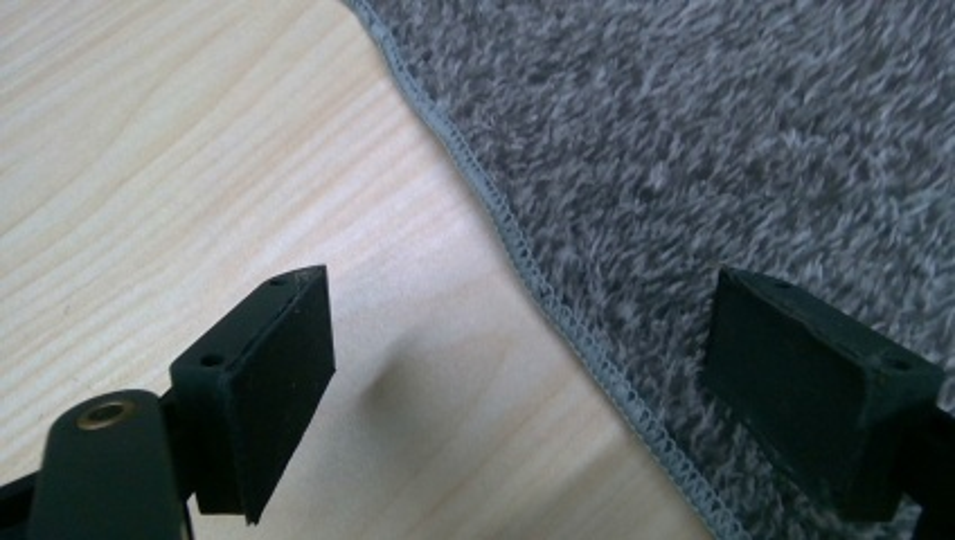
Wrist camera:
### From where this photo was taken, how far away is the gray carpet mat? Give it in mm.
120

